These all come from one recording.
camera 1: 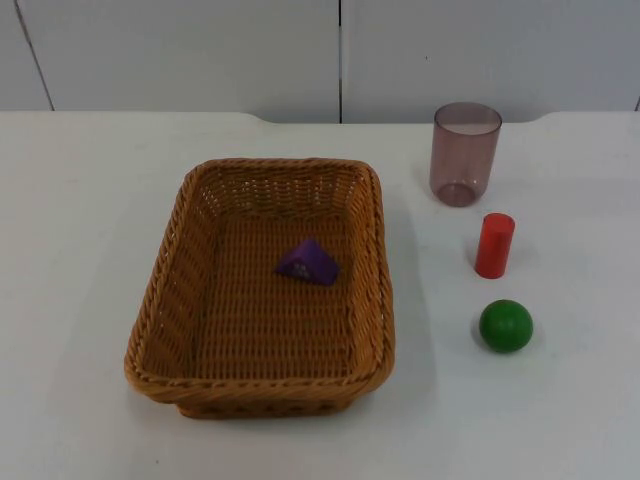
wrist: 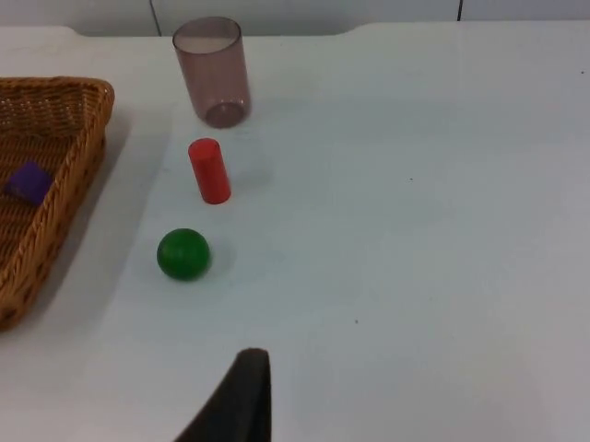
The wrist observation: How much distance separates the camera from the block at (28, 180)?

54.3 cm

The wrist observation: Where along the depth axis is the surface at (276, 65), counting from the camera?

69.8 cm

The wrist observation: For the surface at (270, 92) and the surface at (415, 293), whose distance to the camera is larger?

the surface at (270, 92)

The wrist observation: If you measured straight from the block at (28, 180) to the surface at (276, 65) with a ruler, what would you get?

32.1 cm

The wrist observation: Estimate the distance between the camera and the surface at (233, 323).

45.7 cm

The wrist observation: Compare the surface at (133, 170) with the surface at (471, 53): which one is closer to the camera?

the surface at (133, 170)

